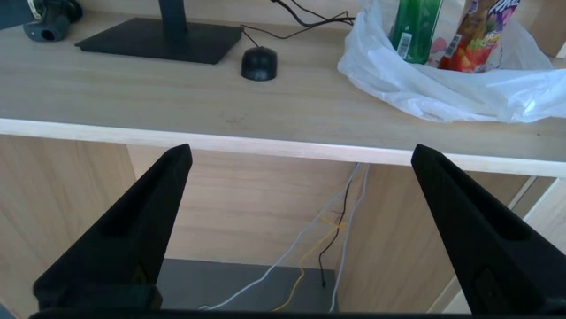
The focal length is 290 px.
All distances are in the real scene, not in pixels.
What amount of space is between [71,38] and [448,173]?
1.938 ft

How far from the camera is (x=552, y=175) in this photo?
29.5 centimetres

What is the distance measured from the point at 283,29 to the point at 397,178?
40.1 centimetres

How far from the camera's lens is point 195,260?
1.148 m

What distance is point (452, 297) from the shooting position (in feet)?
1.469

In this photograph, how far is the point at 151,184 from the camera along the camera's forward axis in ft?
0.326

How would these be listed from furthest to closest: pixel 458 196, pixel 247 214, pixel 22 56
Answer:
pixel 247 214
pixel 22 56
pixel 458 196

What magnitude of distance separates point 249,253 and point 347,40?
3.039ft

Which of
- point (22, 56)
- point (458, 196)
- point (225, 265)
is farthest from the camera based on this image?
point (225, 265)

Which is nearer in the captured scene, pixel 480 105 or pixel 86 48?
pixel 480 105

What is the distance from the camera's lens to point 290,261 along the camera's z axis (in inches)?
44.64

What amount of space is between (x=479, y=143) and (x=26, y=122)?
1.544 ft

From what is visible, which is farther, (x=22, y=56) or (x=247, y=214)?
(x=247, y=214)

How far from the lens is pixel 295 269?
1.131m

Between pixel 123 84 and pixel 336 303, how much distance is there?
1.023 m

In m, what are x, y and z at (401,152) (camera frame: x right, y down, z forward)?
(0.119, -0.012, 0.287)

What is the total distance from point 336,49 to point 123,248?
0.512m

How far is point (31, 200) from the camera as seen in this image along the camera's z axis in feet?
1.786

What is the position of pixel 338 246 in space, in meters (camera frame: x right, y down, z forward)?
(0.206, 0.303, 1.061)

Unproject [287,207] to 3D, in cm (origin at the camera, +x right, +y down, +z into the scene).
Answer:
(1.8, 14.4, 96.1)

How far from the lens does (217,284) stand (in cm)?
108.9

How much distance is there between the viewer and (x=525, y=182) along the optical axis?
1.061 feet

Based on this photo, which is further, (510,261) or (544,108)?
(544,108)
